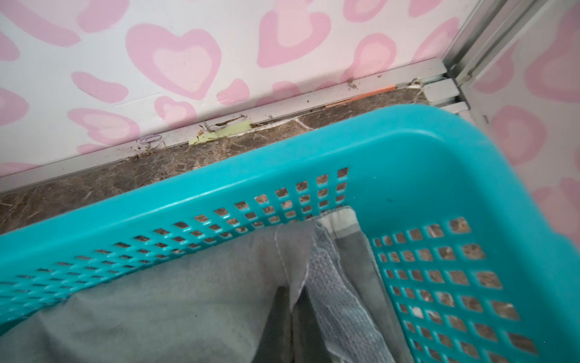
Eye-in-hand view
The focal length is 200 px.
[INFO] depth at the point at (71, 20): 13.8cm.
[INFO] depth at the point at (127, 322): 14.2cm.
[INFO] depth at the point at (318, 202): 12.3cm.
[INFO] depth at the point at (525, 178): 21.4cm.
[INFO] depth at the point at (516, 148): 21.7cm.
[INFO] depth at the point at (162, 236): 10.7cm.
